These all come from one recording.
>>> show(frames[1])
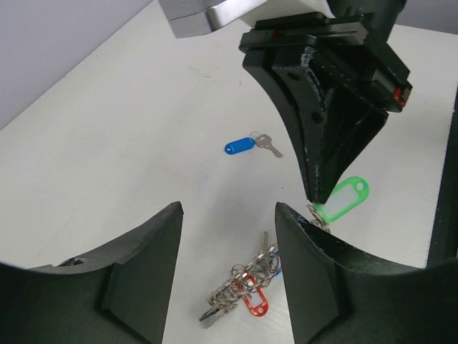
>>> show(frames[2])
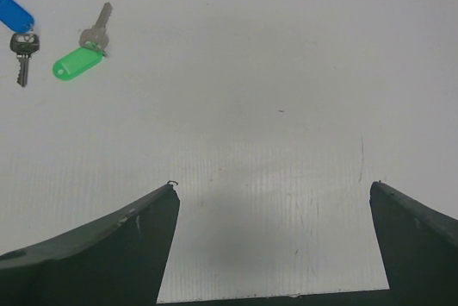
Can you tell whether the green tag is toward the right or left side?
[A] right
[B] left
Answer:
[B] left
